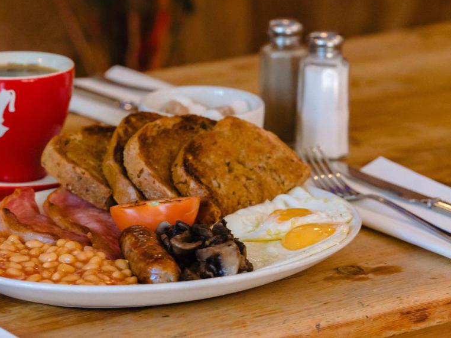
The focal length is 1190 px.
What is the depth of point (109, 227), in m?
0.849
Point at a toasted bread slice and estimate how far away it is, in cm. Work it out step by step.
Location: (236, 167)
Edge pixels: (172, 173), (304, 162)
Size in the image = √((304 − 172)² + (173 − 162)²) = 132 px
Actual size ≈ 9.9 cm
Distance = focal length × actual size ÷ size in the image = 1190 × 9.9 ÷ 132 = 89.2 cm
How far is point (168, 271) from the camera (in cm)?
75.0
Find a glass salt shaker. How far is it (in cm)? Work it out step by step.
Location: (324, 96)
Edge pixels: (324, 31), (325, 153)
Size in the image = √((325 − 324)² + (153 − 31)²) = 122 px
Actual size ≈ 10.7 cm
Distance = focal length × actual size ÷ size in the image = 1190 × 10.7 ÷ 122 = 104.4 cm
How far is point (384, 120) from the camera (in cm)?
115.5
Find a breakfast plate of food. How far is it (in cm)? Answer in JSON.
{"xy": [153, 217], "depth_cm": 80.9}
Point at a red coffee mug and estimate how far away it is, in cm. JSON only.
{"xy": [5, 109], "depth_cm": 94.3}
